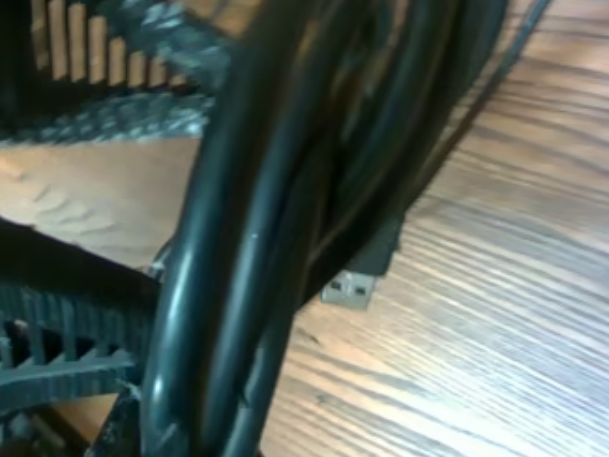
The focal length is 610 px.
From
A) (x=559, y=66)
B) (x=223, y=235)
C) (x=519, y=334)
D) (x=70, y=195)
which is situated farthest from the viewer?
(x=70, y=195)

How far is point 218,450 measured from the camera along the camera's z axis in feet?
0.212

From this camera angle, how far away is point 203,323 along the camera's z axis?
0.203 feet

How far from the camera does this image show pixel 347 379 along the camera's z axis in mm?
328

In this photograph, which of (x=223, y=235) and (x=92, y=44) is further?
(x=92, y=44)

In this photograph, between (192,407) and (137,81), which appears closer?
(192,407)

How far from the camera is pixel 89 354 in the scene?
3.49 inches

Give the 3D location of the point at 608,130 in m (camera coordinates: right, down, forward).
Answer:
(0.108, -0.036, 0.241)

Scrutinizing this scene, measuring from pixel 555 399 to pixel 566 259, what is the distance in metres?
0.059

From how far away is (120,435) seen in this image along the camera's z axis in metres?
0.071

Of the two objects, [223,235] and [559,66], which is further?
[559,66]

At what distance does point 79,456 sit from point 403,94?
0.473 meters

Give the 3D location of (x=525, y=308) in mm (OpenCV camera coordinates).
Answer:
(88, 32, 269)

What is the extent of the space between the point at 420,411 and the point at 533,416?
0.165 feet

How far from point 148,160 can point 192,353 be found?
34.3cm

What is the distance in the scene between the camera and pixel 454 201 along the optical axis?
10.95 inches

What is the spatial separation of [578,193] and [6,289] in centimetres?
22.9

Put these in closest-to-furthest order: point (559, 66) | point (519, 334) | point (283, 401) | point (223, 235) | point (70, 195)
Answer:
point (223, 235) → point (559, 66) → point (519, 334) → point (283, 401) → point (70, 195)

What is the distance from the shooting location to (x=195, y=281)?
0.061 metres

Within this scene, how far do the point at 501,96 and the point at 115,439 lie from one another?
0.227 m

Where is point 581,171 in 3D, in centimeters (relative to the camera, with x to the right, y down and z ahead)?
(10.2, -2.2, 24.8)

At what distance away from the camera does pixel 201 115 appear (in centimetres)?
13.3

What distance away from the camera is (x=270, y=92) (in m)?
0.064
